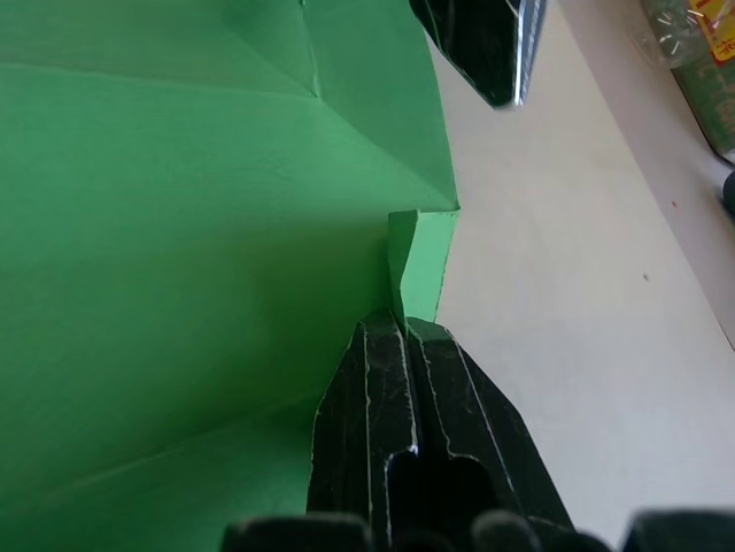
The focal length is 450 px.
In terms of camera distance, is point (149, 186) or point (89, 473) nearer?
point (89, 473)

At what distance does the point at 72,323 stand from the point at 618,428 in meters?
0.15

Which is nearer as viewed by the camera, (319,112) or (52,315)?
(52,315)

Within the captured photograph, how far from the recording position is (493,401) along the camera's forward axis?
67 mm

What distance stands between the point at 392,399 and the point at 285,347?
3.7 cm

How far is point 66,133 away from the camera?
0.299ft

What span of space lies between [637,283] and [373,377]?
0.15 metres

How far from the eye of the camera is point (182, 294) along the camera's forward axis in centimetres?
8.9

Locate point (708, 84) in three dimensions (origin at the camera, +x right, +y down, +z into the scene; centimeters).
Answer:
(22.6, -12.5, 29.4)

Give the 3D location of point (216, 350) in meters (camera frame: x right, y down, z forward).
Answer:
(-0.029, 0.015, 0.087)

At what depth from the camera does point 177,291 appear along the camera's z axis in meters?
0.09

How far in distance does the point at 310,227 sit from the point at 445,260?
3.6 centimetres

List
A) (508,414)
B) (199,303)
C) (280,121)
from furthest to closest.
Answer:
(280,121) > (199,303) > (508,414)

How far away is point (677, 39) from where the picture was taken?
30.3 cm

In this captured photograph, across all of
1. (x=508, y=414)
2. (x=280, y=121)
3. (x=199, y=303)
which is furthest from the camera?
(x=280, y=121)

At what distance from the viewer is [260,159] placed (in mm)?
113

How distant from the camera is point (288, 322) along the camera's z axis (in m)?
0.10

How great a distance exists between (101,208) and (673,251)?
22.4 cm

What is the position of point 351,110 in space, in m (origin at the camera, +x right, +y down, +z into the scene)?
(-0.005, -0.049, 0.137)

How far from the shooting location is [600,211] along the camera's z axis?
18.2cm

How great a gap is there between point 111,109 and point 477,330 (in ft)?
0.34

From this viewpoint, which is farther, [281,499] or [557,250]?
[557,250]

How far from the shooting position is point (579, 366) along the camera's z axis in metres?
0.14
